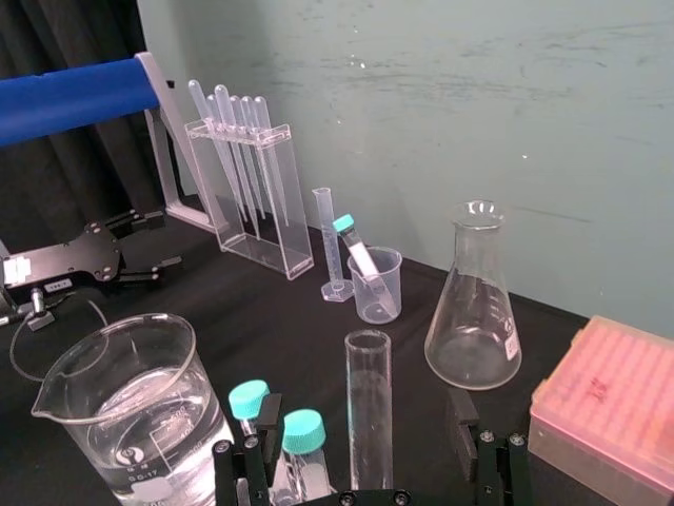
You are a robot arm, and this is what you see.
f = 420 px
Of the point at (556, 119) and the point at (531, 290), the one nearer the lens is the point at (556, 119).
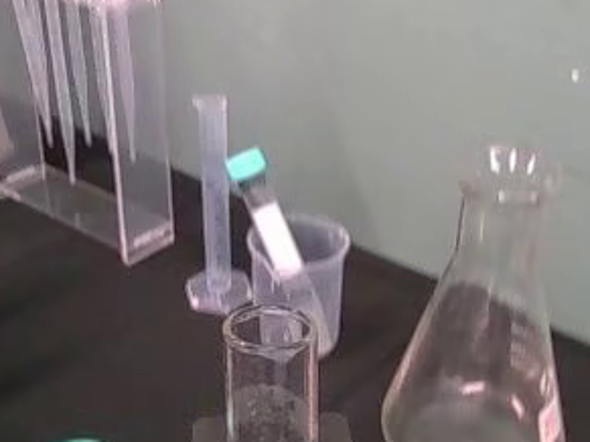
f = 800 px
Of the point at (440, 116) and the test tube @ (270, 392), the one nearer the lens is the test tube @ (270, 392).
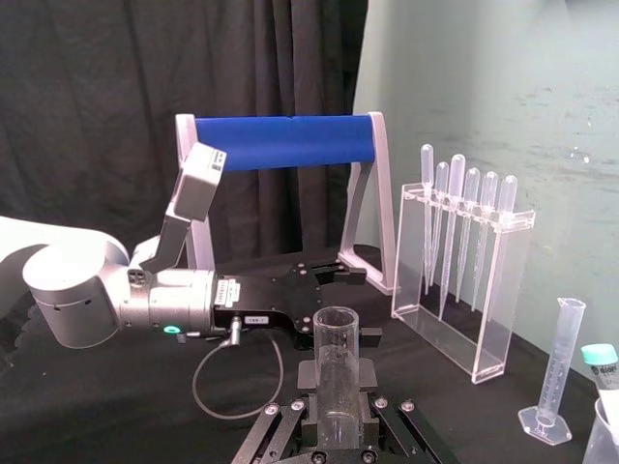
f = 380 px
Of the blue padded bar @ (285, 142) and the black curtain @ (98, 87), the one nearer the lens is the blue padded bar.
